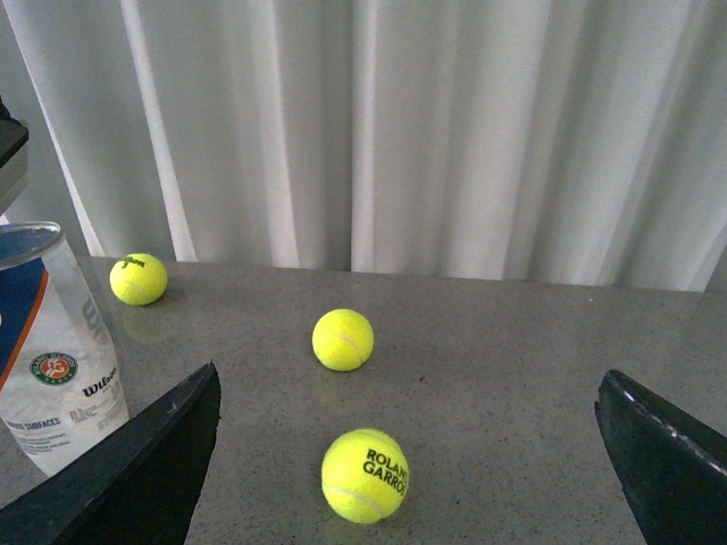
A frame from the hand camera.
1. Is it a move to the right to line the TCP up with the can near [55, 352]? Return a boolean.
False
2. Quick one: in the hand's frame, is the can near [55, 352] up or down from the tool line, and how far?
Down: 0.113 m
